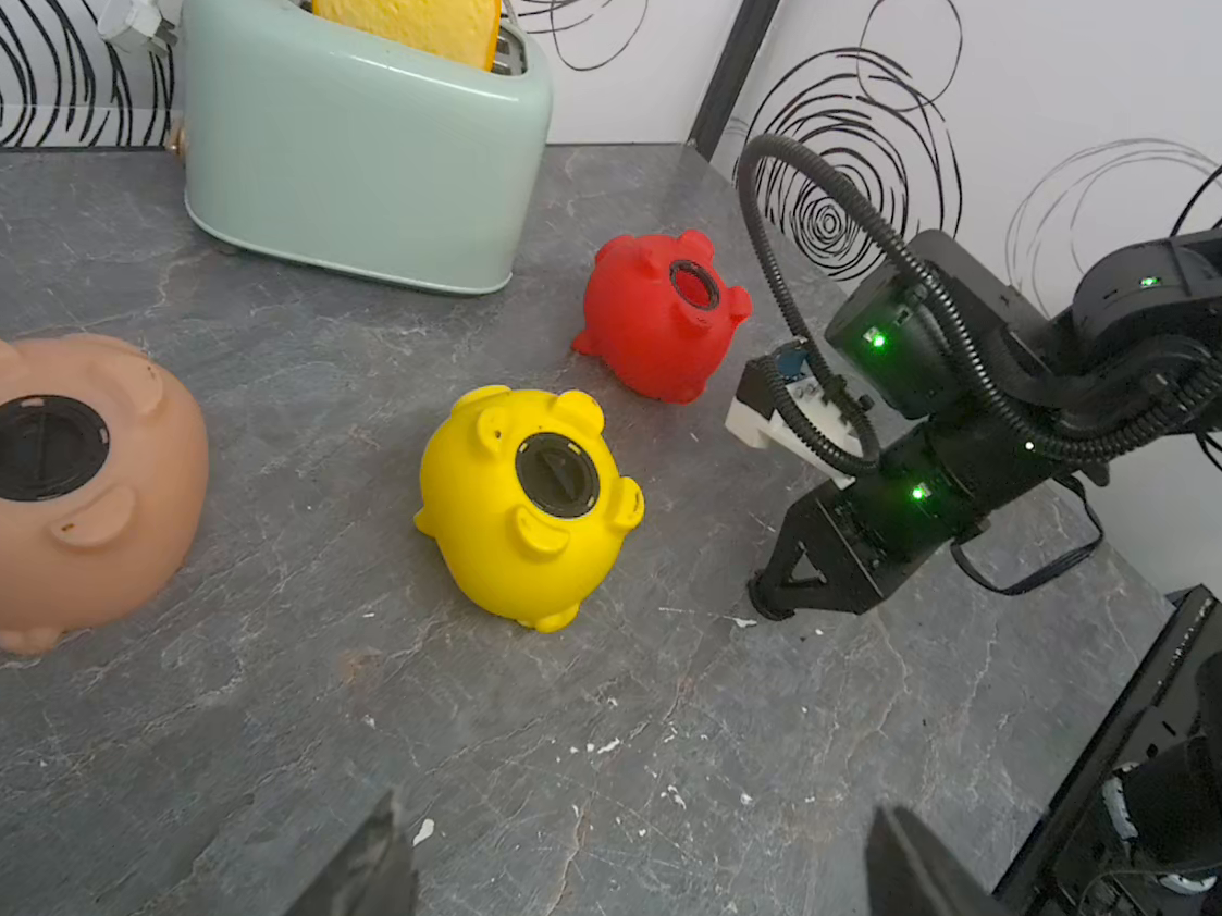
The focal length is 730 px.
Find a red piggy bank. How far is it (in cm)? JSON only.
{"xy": [644, 331], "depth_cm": 51.5}
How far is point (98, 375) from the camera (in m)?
0.298
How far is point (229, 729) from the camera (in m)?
0.325
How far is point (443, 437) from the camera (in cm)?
37.1
